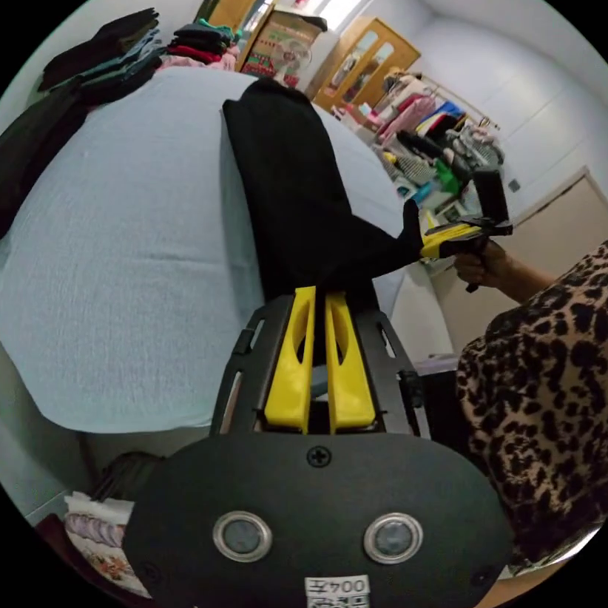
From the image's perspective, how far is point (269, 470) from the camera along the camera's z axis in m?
0.045

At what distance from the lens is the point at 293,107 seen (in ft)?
1.691

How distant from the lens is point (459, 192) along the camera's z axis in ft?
4.579

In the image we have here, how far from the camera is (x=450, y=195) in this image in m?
1.469

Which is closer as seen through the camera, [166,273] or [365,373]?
[365,373]

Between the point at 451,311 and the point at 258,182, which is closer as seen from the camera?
the point at 258,182

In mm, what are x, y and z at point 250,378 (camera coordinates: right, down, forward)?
(-20, 28, 75)

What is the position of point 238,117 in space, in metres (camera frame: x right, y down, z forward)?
(-0.169, -0.449, 0.368)

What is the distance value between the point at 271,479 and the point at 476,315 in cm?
234.0

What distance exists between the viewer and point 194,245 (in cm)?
26.1

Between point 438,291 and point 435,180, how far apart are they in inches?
49.28

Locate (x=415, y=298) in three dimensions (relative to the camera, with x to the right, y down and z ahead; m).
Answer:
(1.097, -0.048, 1.871)

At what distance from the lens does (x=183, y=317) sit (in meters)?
0.226

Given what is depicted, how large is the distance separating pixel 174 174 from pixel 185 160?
1.66 inches

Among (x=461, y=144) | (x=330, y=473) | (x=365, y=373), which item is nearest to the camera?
(x=330, y=473)

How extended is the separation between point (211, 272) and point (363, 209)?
15.26 inches

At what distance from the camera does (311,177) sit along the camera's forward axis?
0.383m

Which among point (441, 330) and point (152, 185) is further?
point (441, 330)

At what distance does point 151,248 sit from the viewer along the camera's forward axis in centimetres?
22.6

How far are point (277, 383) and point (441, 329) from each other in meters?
2.373

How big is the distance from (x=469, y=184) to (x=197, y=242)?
2111mm

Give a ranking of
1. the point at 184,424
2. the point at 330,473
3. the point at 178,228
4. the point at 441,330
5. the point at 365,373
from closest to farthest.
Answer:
1. the point at 330,473
2. the point at 365,373
3. the point at 184,424
4. the point at 178,228
5. the point at 441,330

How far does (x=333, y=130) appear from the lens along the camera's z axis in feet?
1.954
